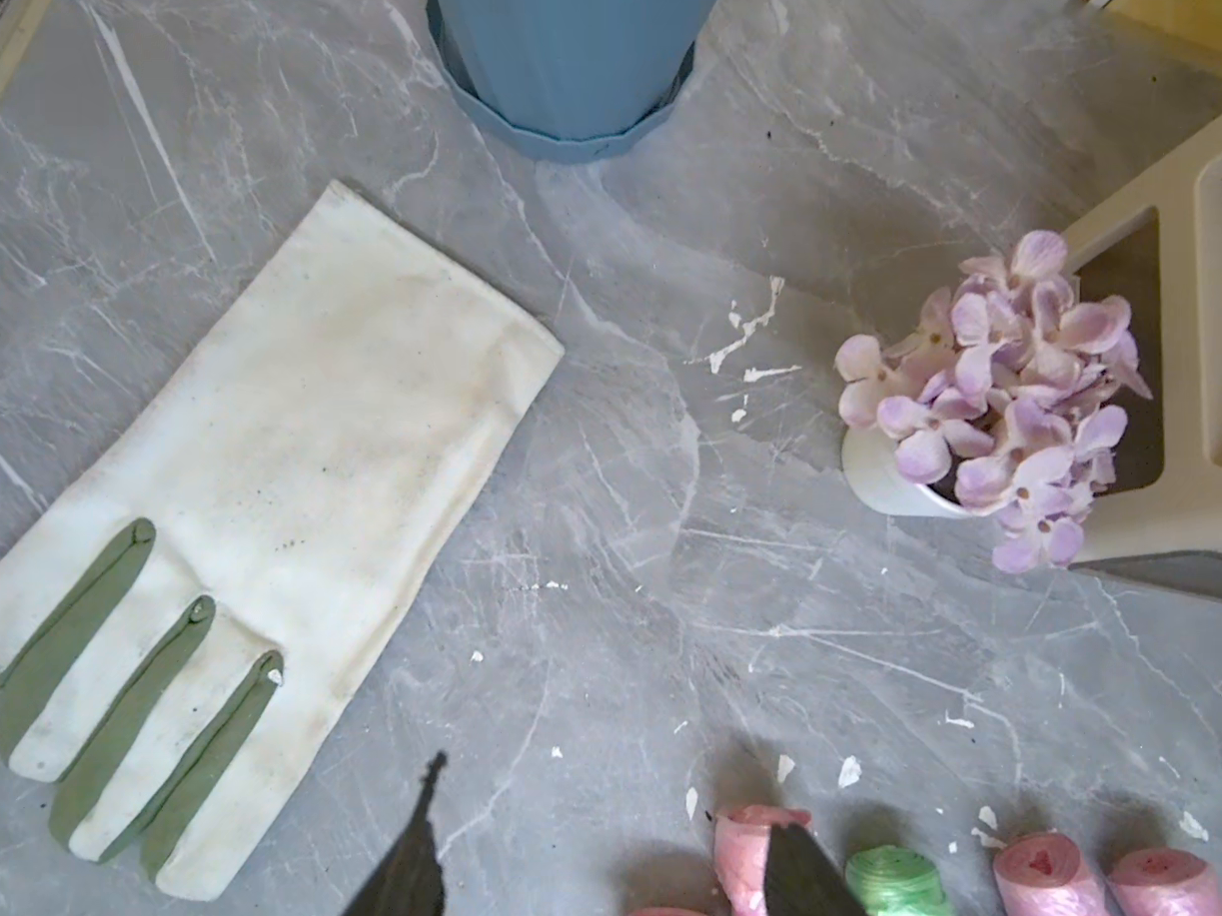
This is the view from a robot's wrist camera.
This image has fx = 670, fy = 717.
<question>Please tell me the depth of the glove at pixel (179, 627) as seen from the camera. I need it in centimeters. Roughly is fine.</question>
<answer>26 centimeters</answer>
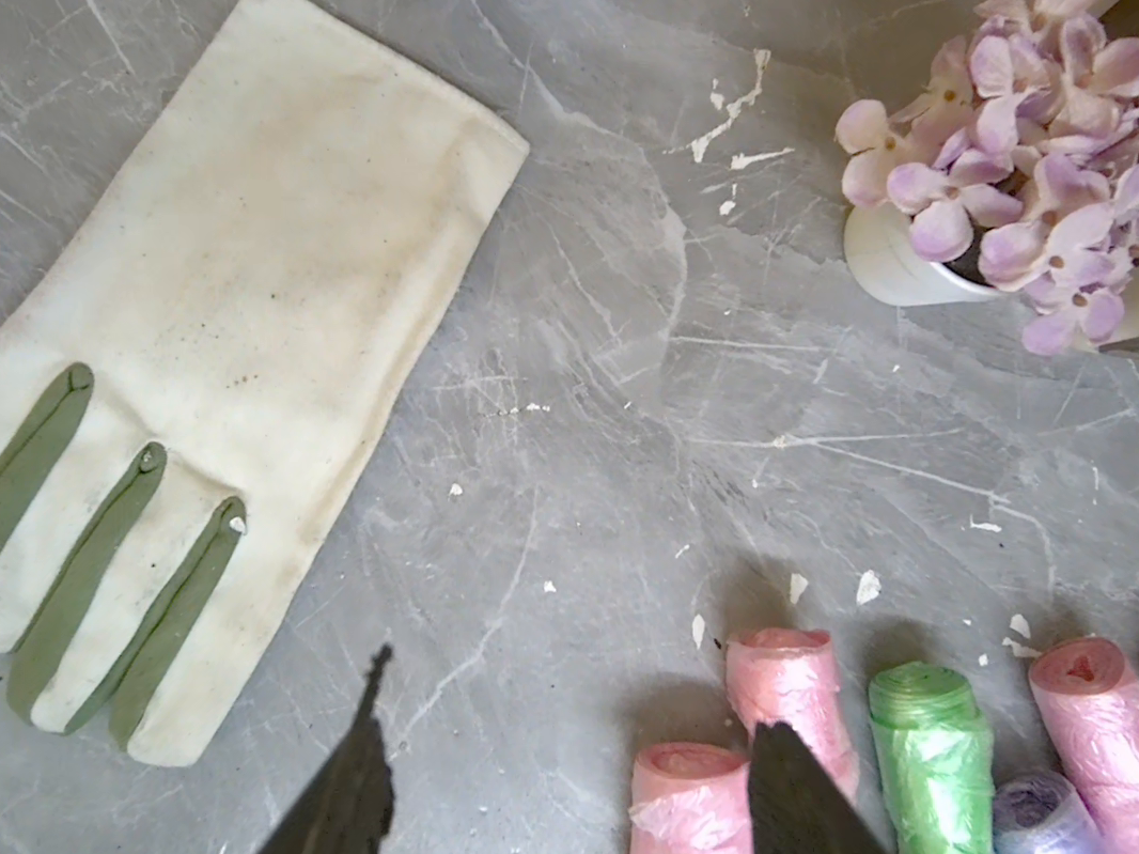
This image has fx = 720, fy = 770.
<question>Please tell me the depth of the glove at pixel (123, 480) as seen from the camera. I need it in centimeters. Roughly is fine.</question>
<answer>25 centimeters</answer>
